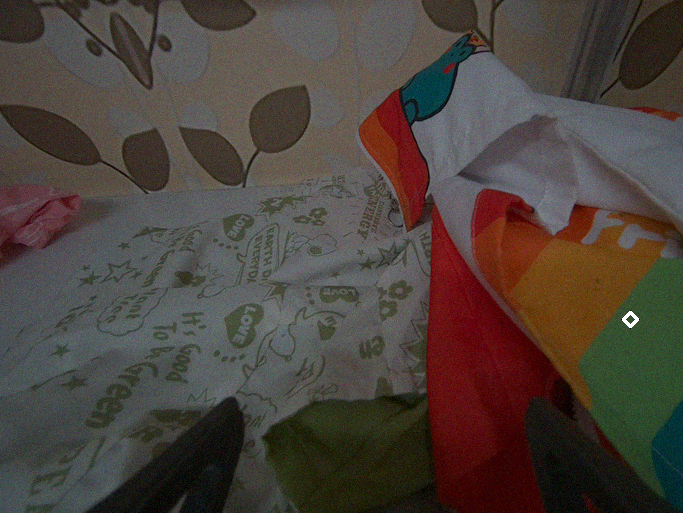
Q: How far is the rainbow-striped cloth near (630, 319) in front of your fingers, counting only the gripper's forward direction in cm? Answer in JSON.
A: {"answer_cm": 2.5}
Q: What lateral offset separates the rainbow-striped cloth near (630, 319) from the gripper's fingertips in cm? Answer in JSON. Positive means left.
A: {"left_cm": -9.7}
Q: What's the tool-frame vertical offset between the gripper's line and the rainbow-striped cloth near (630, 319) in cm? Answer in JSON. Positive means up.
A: {"up_cm": 1.5}
